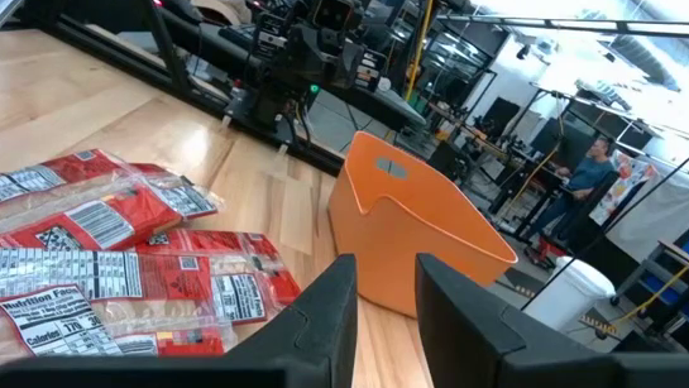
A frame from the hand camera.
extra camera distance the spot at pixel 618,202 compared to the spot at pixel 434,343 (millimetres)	4391
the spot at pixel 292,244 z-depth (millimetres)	483
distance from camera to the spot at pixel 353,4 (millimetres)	557
